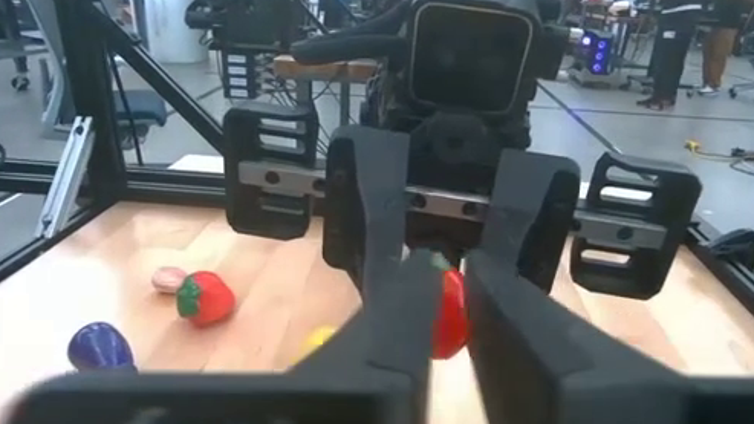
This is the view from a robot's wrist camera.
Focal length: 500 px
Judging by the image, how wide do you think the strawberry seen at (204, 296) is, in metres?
0.045 m
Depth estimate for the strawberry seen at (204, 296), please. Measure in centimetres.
40.2 cm
